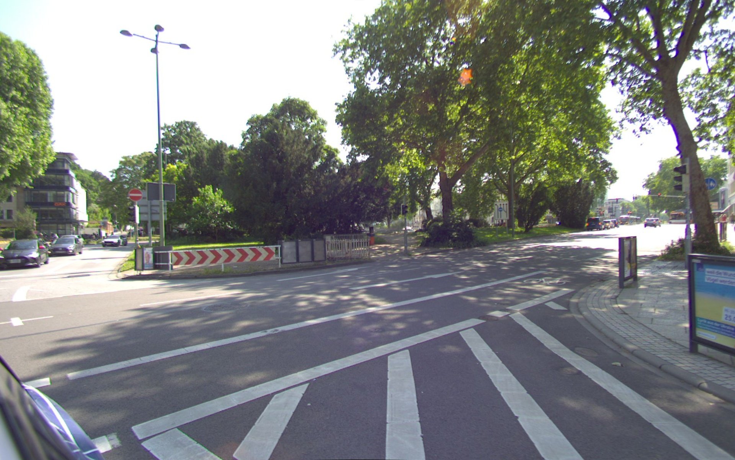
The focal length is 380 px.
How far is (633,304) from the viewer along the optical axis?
6.79 metres

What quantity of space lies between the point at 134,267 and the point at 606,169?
45535mm

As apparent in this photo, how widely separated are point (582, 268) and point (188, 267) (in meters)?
15.8

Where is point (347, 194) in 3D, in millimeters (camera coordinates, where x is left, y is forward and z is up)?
(1109, 28493, 2513)

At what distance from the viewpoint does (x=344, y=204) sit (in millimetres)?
27321

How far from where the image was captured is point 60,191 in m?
79.1

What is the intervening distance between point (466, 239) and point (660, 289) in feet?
59.0

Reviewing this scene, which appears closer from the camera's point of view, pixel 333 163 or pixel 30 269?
pixel 30 269

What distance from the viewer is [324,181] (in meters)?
29.1

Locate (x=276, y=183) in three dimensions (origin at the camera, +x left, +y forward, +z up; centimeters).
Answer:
(616, 2774, 323)

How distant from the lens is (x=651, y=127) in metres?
20.1

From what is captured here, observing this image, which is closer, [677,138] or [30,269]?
[677,138]

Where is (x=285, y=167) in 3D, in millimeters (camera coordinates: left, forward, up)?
(5225, 26018, 4043)

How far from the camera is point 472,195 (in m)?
65.8

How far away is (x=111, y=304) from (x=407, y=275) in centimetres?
752

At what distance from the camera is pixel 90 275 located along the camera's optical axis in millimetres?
17272

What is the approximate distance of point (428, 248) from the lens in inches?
972

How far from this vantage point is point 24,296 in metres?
10.1

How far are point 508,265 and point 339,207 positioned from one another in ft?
51.6

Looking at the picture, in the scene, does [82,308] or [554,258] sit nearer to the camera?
[82,308]

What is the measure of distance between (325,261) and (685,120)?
50.5ft

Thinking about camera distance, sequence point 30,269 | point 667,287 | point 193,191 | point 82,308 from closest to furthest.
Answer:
point 82,308 < point 667,287 < point 30,269 < point 193,191

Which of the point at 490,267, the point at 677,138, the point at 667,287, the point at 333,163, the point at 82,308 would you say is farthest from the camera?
the point at 333,163
